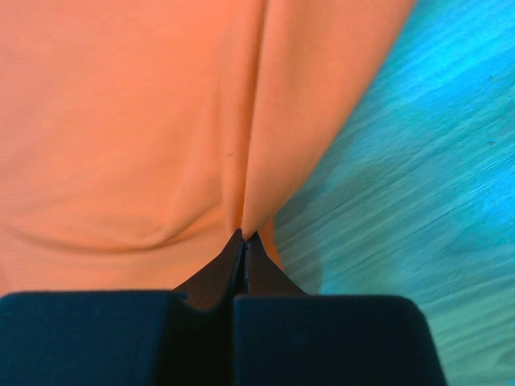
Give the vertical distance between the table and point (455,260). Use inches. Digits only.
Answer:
0.0
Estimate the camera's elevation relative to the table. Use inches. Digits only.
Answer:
7.3
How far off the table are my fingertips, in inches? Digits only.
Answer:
2.0
